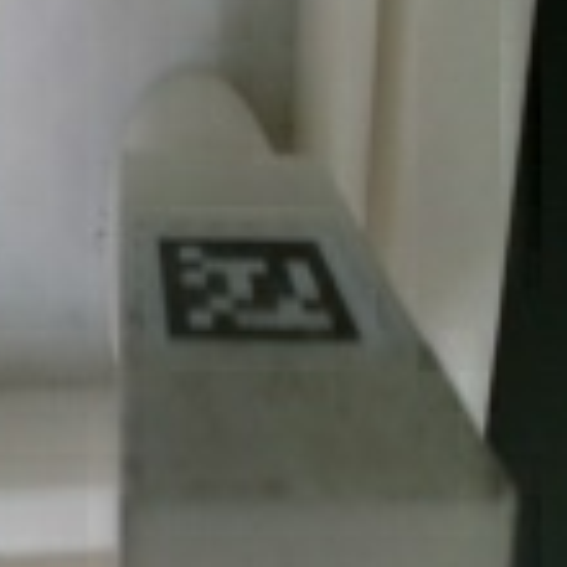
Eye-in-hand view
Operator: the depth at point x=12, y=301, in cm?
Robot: It's 15.1 cm away.
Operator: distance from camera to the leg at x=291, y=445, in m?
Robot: Estimated at 0.071 m.
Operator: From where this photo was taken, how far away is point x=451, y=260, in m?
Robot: 0.142 m.
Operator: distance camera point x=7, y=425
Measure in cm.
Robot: It's about 14.6 cm away.
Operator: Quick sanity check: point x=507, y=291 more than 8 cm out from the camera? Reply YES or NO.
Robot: YES.
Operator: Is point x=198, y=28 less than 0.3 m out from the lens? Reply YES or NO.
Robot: YES.
